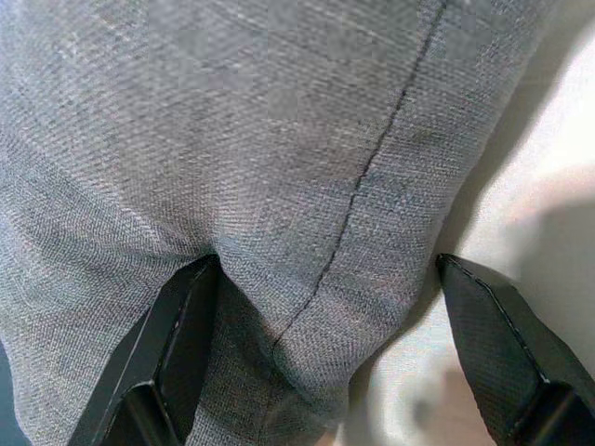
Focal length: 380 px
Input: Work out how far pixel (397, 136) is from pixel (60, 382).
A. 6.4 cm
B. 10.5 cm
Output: B
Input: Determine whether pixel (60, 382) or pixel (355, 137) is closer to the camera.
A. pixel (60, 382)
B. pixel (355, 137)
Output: B
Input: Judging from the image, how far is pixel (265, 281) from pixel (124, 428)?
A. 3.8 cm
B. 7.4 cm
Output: A
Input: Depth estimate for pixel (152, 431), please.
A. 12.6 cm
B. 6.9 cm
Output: B
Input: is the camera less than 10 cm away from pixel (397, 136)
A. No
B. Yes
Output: B
